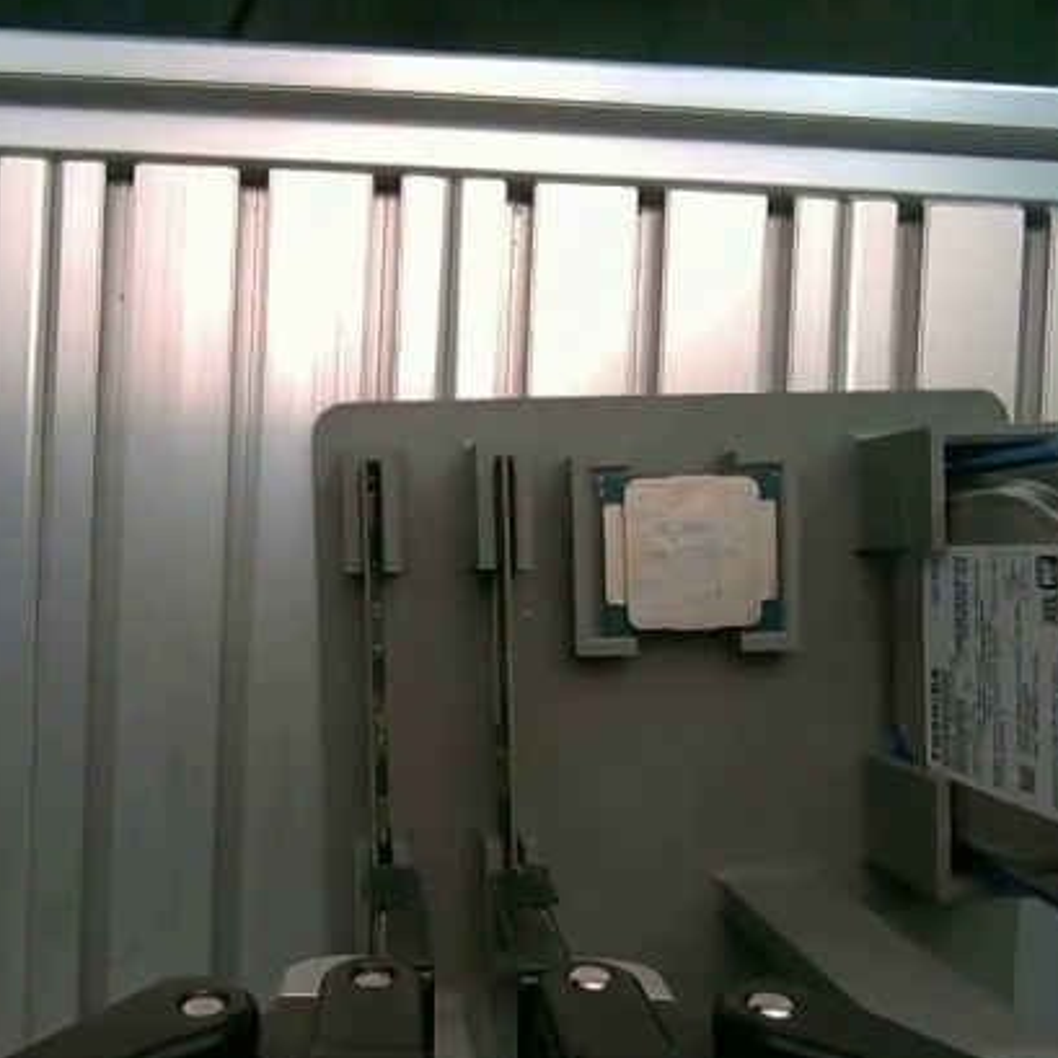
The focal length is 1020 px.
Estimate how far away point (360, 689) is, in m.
0.299
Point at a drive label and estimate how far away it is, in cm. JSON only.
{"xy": [1023, 622], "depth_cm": 23.5}
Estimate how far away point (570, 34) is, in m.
1.127
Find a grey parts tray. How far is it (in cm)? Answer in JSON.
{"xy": [679, 754], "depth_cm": 30.0}
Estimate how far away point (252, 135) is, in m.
0.304
